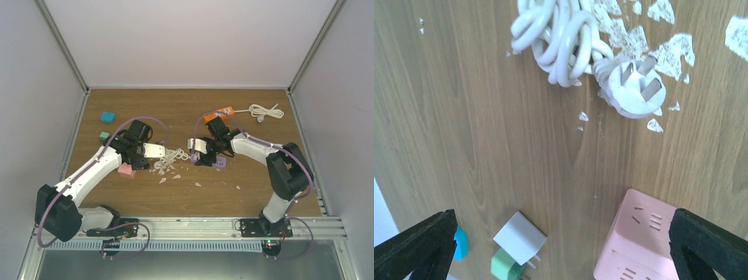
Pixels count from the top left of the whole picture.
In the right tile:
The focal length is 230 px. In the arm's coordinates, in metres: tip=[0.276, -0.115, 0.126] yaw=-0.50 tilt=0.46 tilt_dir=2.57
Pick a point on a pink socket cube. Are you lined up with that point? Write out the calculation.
Pink socket cube: pixel (644, 245)
Going straight down, the gripper lands at: (623, 132)
Error right in the image ≈ 0.032 m
Error up in the image ≈ -0.058 m
Image right, in the arm's axes = (cos(yaw), sin(yaw)) = (cos(-0.50), sin(-0.50)) = (0.878, -0.479)
Image up, in the arm's axes = (-sin(yaw), cos(yaw)) = (0.479, 0.878)
Move = error right × image right + error up × image up = 0.032 × (0.878, -0.479) + (-0.058) × (0.479, 0.878) = (0.000, -0.066) m
New position = tip + move = (0.276, -0.115) + (0.000, -0.066) = (0.276, -0.181) m
Length of the move = √(0.000² + (-0.066)²) = 0.066 m
Lined up (within 0.02 m)? 0.066 ≥ 0.02, so no
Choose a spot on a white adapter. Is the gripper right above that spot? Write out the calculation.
White adapter: pixel (520, 238)
Going straight down, the gripper lands at: (623, 132)
Error right in the image ≈ -0.102 m
Error up in the image ≈ -0.141 m
Image right, in the arm's axes = (cos(yaw), sin(yaw)) = (cos(-0.50), sin(-0.50)) = (0.878, -0.479)
Image up, in the arm's axes = (-sin(yaw), cos(yaw)) = (0.479, 0.878)
Move = error right × image right + error up × image up = -0.102 × (0.878, -0.479) + (-0.141) × (0.479, 0.878) = (-0.157, -0.075) m
New position = tip + move = (0.276, -0.115) + (-0.157, -0.075) = (0.119, -0.190) m
Length of the move = √((-0.157)² + (-0.075)²) = 0.174 m
Lined up (within 0.02 m)? 0.174 ≥ 0.02, so no
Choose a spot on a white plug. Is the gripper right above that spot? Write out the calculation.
White plug: pixel (631, 88)
Going straight down, the gripper lands at: (623, 132)
Error right in the image ≈ 0.010 m
Error up in the image ≈ 0.044 m
Image right, in the arm's axes = (cos(yaw), sin(yaw)) = (cos(-0.50), sin(-0.50)) = (0.878, -0.479)
Image up, in the arm's axes = (-sin(yaw), cos(yaw)) = (0.479, 0.878)
Move = error right × image right + error up × image up = 0.010 × (0.878, -0.479) + 0.044 × (0.479, 0.878) = (0.030, 0.034) m
New position = tip + move = (0.276, -0.115) + (0.030, 0.034) = (0.306, -0.081) m
Length of the move = √(0.030² + 0.034²) = 0.045 m
Lined up (within 0.02 m)? 0.045 ≥ 0.02, so no
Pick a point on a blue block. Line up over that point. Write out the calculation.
Blue block: pixel (460, 242)
Going straight down, the gripper lands at: (623, 132)
Error right in the image ≈ -0.247 m
Error up in the image ≈ -0.235 m
Image right, in the arm's axes = (cos(yaw), sin(yaw)) = (cos(-0.50), sin(-0.50)) = (0.878, -0.479)
Image up, in the arm's axes = (-sin(yaw), cos(yaw)) = (0.479, 0.878)
Move = error right × image right + error up × image up = -0.247 × (0.878, -0.479) + (-0.235) × (0.479, 0.878) = (-0.329, -0.088) m
New position = tip + move = (0.276, -0.115) + (-0.329, -0.088) = (-0.053, -0.203) m
Length of the move = √((-0.329)² + (-0.088)²) = 0.341 m
Lined up to begin with (within 0.02 m)? 0.341 ≥ 0.02, so no
